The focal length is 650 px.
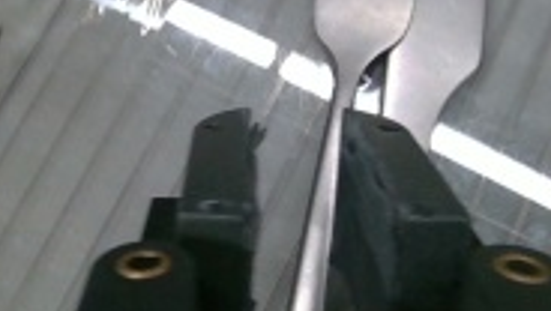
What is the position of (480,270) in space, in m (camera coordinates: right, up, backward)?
(0.021, -0.012, -0.070)

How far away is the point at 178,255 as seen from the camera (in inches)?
2.82

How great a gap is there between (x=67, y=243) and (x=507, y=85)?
0.11 meters

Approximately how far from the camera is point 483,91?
15.4 centimetres

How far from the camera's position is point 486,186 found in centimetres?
15.0

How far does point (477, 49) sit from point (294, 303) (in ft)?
0.24

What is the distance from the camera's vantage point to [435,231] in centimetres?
7.3

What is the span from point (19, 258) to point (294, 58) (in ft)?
0.26

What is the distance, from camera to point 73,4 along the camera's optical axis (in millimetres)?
158

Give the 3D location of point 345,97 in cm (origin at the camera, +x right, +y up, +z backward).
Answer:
(1.6, 1.4, -15.1)

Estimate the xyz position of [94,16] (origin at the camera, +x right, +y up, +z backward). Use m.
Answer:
(-0.045, 0.035, -0.158)

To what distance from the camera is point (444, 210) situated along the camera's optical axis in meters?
0.07

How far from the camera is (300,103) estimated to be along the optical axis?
0.15 meters

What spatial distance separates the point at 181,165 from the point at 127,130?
16mm

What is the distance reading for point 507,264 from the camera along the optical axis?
0.234 feet

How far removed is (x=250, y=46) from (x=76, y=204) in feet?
0.18

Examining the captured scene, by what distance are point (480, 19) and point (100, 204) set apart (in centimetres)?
9.9

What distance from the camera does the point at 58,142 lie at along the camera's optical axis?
0.501 feet
